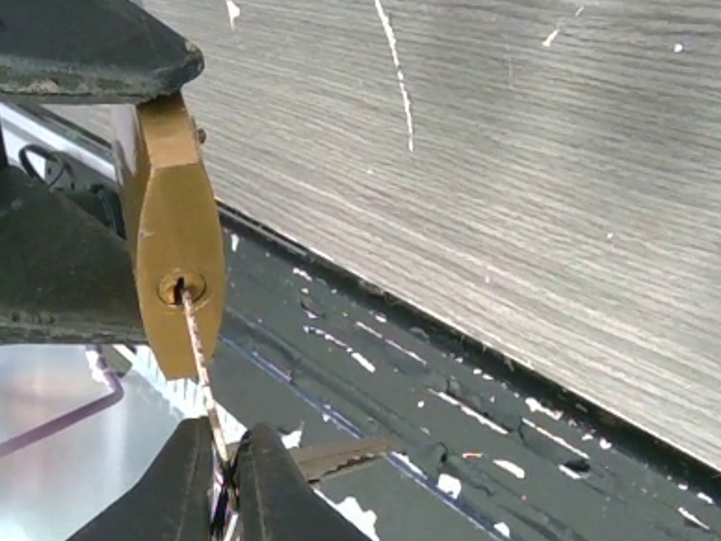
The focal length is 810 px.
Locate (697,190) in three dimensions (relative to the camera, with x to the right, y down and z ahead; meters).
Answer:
(0.102, -0.024, 0.266)

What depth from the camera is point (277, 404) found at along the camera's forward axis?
42.2cm

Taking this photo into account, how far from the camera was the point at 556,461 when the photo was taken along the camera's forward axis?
31.1 centimetres

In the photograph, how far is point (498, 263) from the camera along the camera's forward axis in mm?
320

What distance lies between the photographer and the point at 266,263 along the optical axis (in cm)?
42.2

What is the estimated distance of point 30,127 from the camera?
588 millimetres

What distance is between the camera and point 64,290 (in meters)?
0.178

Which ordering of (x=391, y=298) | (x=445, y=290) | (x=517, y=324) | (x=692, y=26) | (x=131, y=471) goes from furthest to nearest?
(x=131, y=471)
(x=391, y=298)
(x=445, y=290)
(x=517, y=324)
(x=692, y=26)

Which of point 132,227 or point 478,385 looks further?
point 478,385

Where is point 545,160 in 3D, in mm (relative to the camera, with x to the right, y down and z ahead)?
(64, -38, 303)

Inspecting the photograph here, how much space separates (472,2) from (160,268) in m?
0.214

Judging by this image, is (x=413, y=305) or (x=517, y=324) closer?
(x=517, y=324)

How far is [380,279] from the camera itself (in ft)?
1.200

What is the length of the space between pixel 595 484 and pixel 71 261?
0.678ft

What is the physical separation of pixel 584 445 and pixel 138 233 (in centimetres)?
21.2

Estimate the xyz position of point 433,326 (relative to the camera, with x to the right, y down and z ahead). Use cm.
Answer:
(3.0, 2.5, 35.5)

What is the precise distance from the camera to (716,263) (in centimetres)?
26.4

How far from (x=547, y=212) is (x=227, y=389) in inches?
8.93

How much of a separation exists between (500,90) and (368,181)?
75 millimetres

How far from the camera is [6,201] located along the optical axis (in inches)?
7.86

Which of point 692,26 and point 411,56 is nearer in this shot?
point 692,26

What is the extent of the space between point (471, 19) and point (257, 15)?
0.433ft

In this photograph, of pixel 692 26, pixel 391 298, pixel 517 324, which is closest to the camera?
pixel 692 26
